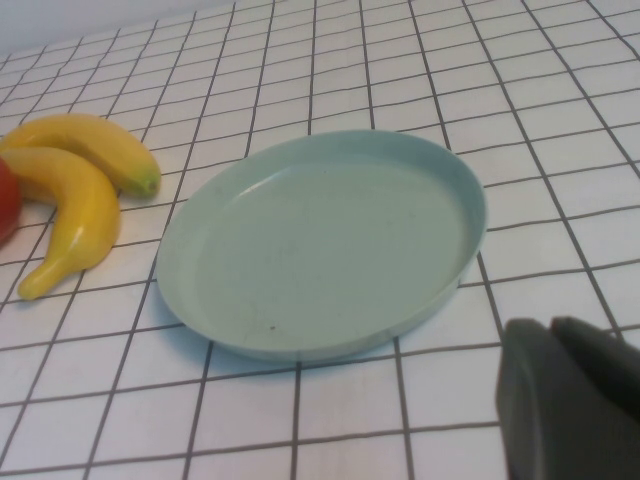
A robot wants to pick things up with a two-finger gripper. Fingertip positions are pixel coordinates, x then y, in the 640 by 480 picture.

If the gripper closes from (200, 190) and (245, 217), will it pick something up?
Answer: Yes

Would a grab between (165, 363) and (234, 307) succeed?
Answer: Yes

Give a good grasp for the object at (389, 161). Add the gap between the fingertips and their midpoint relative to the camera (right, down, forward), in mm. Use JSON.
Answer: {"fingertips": [[421, 262], [489, 290]], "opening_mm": 39, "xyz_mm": [71, 15, 301]}

